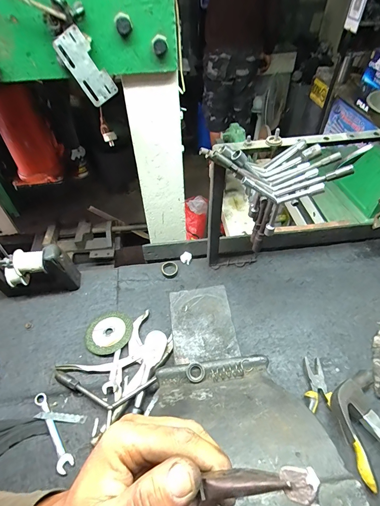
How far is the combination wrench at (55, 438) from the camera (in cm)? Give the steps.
Edge pixels: (40, 393), (66, 473)
Actual size across the view ≈ 14.7 cm
Size in pixels = √((66 - 40)² + (473 - 393)²) = 84 px
Focal length ≈ 290 px
Depth = focal length · actual size / size in pixels = 290 · 14.7 / 84 = 50.8 cm
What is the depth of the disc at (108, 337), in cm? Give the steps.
Edge pixels: (85, 334), (131, 334)
Actual size across the view ≈ 9.6 cm
Size in pixels = 131 - 85 = 46 px
Depth = focal length · actual size / size in pixels = 290 · 9.6 / 46 = 60.5 cm
